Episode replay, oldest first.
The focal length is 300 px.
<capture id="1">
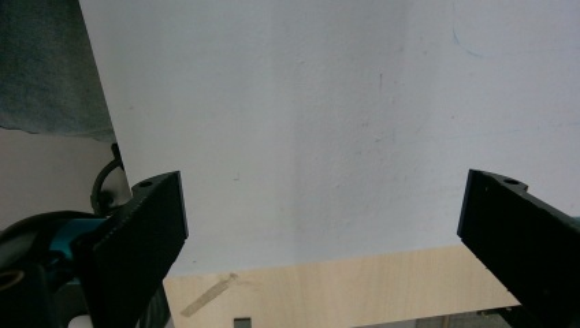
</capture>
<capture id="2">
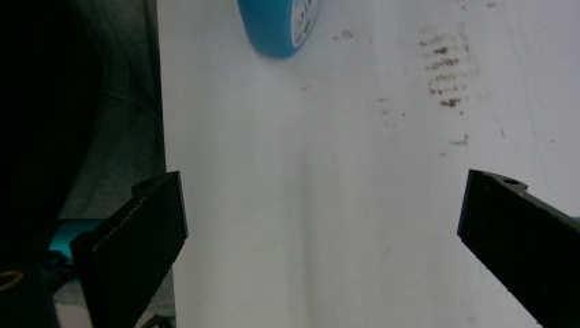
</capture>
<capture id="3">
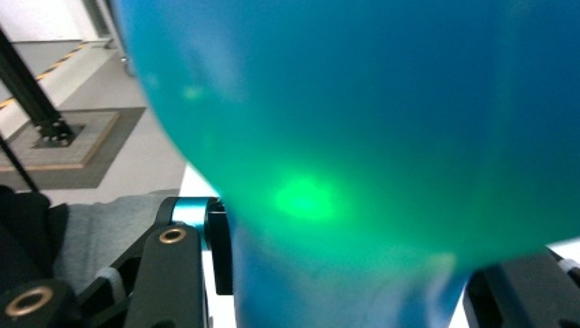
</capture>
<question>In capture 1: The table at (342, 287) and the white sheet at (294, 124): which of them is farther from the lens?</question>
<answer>the table</answer>
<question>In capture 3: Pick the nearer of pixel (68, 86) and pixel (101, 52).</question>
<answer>pixel (68, 86)</answer>
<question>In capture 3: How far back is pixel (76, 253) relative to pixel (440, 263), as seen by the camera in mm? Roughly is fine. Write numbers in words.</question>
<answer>two hundred thirty-seven millimetres</answer>
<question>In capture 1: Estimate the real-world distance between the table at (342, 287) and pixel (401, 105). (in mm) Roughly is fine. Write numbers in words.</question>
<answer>two hundred twenty-one millimetres</answer>
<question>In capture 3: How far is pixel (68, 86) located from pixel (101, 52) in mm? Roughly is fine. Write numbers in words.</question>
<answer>four hundred seventy-four millimetres</answer>
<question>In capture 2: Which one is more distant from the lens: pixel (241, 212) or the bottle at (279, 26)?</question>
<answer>pixel (241, 212)</answer>
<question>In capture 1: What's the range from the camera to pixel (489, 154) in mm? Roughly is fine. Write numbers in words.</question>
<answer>two hundred ninety-three millimetres</answer>
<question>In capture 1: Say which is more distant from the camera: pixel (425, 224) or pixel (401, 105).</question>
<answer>pixel (425, 224)</answer>
